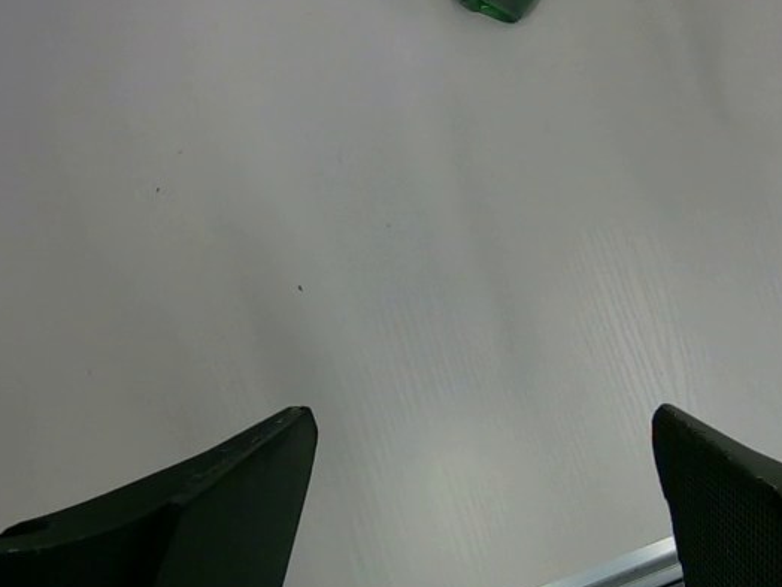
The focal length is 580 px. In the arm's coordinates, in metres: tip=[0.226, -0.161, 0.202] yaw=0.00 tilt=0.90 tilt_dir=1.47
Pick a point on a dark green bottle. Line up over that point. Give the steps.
Dark green bottle: pixel (508, 8)
Where the gripper would land: (441, 388)
Offset right in the image: about 0.035 m
Offset up in the image: about 0.204 m
Image right, in the arm's axes = (cos(yaw), sin(yaw)) = (cos(0.00), sin(0.00)) = (1.000, 0.000)
Image up, in the arm's axes = (-sin(yaw), cos(yaw)) = (0.000, 1.000)
Move = offset right * image right + offset up * image up = 0.035 * (1.000, 0.000) + 0.204 * (0.000, 1.000) = (0.035, 0.204) m
Target = tip + move = (0.226, -0.161) + (0.035, 0.204) = (0.261, 0.043) m
Length of the move = sqrt(0.035^2 + 0.204^2) = 0.207 m
Lined up before moving (within 0.02 m)? 0.207 >= 0.02, so no
